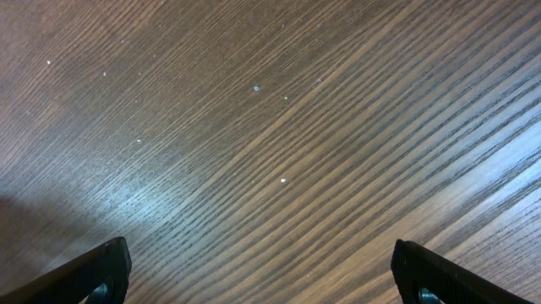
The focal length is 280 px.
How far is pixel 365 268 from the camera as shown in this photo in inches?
7.53

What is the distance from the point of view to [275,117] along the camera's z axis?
0.633ft

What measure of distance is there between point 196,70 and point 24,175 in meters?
0.176

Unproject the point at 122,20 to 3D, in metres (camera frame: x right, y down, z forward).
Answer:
(-0.110, -0.099, 0.206)

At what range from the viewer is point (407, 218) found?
0.185 m

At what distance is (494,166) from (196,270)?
22.0cm

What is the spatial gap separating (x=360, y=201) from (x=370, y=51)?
0.330 feet

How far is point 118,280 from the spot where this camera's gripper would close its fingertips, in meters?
0.049

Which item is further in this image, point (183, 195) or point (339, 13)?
point (183, 195)

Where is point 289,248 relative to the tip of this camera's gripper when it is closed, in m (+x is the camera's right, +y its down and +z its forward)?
(0.016, 0.036, 0.104)

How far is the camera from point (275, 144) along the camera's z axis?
0.194 metres

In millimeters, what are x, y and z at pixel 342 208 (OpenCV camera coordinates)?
(52, 40, 191)

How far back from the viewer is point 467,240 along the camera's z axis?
0.590ft

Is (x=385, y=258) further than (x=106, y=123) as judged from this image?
No

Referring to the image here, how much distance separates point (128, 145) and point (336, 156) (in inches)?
6.19

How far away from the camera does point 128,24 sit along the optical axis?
205mm

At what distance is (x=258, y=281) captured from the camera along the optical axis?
0.670 feet

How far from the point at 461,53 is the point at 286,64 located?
0.365 feet

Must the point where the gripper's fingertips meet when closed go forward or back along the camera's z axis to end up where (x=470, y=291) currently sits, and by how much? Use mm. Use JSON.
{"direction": "back", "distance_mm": 33}

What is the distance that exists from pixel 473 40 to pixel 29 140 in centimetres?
33.9

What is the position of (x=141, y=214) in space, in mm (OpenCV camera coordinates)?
(-99, 50, 215)

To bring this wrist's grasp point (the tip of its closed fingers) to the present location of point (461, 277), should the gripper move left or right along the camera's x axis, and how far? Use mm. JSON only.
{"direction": "right", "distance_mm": 47}

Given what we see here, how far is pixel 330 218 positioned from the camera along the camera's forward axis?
19.3 centimetres

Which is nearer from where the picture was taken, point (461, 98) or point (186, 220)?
point (461, 98)

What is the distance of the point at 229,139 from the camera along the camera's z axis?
19.9 cm
